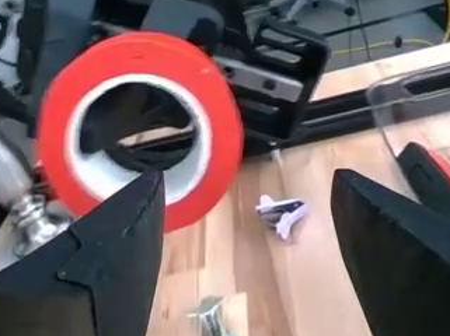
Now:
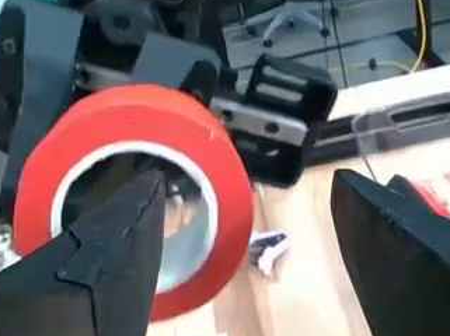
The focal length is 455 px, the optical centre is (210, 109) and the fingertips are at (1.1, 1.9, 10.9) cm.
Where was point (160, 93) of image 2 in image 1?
[165, 38]
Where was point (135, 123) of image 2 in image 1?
[141, 57]
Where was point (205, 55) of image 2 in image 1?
[208, 14]
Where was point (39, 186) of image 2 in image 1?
[58, 113]
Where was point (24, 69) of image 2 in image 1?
[48, 19]
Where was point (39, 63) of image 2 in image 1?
[61, 15]
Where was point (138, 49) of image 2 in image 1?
[147, 7]
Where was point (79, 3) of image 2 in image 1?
out of view
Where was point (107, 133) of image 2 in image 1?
[116, 65]
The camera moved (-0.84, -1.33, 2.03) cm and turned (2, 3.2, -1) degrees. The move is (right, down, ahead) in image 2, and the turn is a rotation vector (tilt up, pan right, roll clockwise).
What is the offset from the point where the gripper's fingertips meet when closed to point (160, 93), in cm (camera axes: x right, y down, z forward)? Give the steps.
Match in image 1: (165, 38)
Lens distortion: small
With the camera's turn undone = (165, 38) rotated by (-2, -3.2, 1) degrees = (141, 53)
Disparity in y = 53 - 93 = -40 px
Pixels from centre = 53 - 109 = -56 px
Depth = (focal length × move down - pixels from centre × move ahead) / disparity = (455 × (-1.33) - (-56) × 2.03) / (-40) = (-605.15 - (-113.68)) / (-40) = -491.47 / (-40) = 12.3 cm
Right of the camera = (x - centre x) × depth / focal length = (160 - 210) × 12.3 / 455 = -1.4 cm
Down from the camera = (y - centre y) × depth / focal length = (93 - 109) × 12.3 / 455 = -0.4 cm
Offset = (right, down, depth) - fingertips = (-1.4, -0.4, 12.3) - (1.1, 1.9, 10.9) = (-2.5, -2.3, 1.4) cm
Between the fingers? no
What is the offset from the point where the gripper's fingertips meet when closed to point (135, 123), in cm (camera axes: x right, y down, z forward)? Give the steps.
Match in image 1: (141, 57)
Lens distortion: small
With the camera's turn undone = (141, 57) rotated by (-2, -3.2, 1) degrees = (116, 71)
Disparity in y = 71 - 123 = -52 px
Pixels from centre = 71 - 109 = -38 px
Depth = (focal length × move down - pixels from centre × move ahead) / disparity = (455 × (-1.33) - (-38) × 2.03) / (-52) = (-605.15 - (-77.14)) / (-52) = -528.01 / (-52) = 10.2 cm
Right of the camera = (x - centre x) × depth / focal length = (135 - 210) × 10.2 / 455 = -1.7 cm
Down from the camera = (y - centre y) × depth / focal length = (123 - 109) × 10.2 / 455 = 0.3 cm
Offset = (right, down, depth) - fingertips = (-1.7, 0.3, 10.2) - (1.1, 1.9, 10.9) = (-2.8, -1.6, -0.7) cm
Between the fingers? maybe
